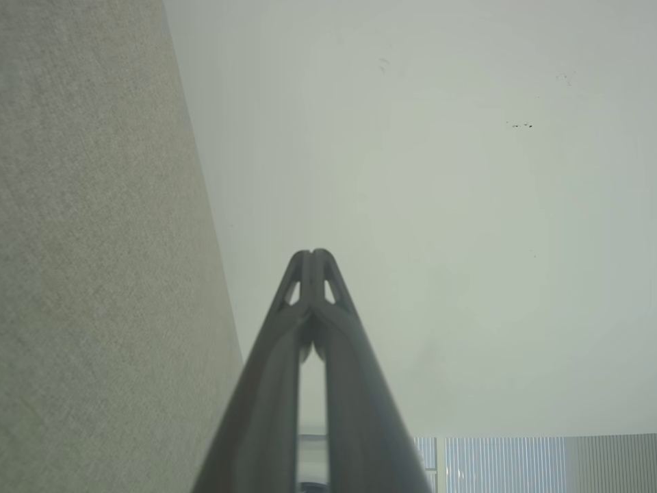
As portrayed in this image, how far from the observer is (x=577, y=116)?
1.704 ft

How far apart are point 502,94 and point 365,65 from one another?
0.229 meters

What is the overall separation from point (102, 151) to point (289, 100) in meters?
0.409

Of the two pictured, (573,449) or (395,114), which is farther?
(573,449)

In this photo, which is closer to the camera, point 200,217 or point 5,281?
point 5,281

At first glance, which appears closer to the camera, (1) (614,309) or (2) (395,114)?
(2) (395,114)

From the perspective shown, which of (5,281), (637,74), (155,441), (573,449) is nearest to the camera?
(5,281)

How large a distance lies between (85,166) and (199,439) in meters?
0.312

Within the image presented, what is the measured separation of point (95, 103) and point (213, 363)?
309mm

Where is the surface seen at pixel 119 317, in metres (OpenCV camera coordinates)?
(-0.141, 0.048, 0.223)

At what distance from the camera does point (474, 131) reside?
22.60 inches

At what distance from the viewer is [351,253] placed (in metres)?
0.748

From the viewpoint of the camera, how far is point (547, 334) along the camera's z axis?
2.615 ft

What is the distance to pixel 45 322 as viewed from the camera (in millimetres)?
164

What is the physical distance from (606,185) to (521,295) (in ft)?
0.910

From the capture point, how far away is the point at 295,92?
21.49 inches

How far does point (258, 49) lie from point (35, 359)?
0.508m

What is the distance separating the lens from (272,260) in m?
0.769

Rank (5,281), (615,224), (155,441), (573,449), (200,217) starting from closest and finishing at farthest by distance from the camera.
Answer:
1. (5,281)
2. (155,441)
3. (200,217)
4. (615,224)
5. (573,449)

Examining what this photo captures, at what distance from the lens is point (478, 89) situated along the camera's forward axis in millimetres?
536

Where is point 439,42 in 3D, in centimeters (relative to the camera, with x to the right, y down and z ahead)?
(17.1, -31.5, 49.8)

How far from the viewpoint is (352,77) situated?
0.531 meters

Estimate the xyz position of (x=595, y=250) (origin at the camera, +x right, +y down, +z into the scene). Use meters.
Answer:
(0.539, 0.009, 0.660)
